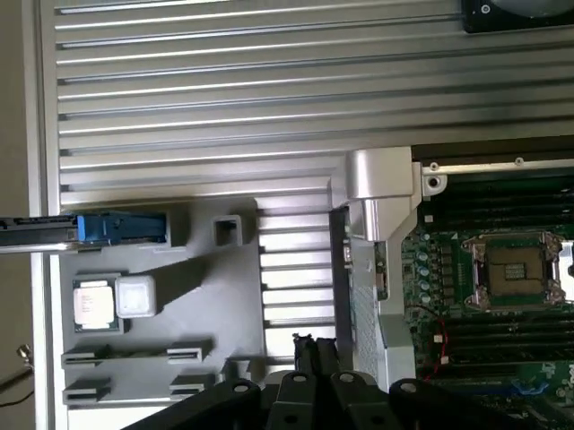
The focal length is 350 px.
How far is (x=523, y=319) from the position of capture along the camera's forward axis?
13.62 inches

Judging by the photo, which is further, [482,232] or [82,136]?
[82,136]

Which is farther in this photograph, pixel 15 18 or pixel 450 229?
pixel 15 18

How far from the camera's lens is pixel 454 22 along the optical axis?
0.38 m

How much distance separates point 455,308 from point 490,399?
0.285 feet

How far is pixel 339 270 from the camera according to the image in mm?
355

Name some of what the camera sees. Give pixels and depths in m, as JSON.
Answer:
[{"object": "disk", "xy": [108, 227], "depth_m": 0.241}]

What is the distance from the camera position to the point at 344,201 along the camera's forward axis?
0.829ft

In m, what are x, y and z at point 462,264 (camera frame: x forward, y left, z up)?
(0.351, -0.176, -0.046)

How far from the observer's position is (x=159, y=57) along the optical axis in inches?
15.24

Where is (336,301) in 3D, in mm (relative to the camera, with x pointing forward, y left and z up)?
(355, -51, -83)

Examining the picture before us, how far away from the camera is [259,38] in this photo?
0.38 m

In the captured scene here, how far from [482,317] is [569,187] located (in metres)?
0.15

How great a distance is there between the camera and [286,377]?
10.8 cm

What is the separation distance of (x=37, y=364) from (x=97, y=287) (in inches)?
4.70

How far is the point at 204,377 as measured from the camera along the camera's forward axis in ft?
1.19

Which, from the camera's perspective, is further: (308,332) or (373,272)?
(308,332)

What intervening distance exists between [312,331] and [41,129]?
0.38 metres
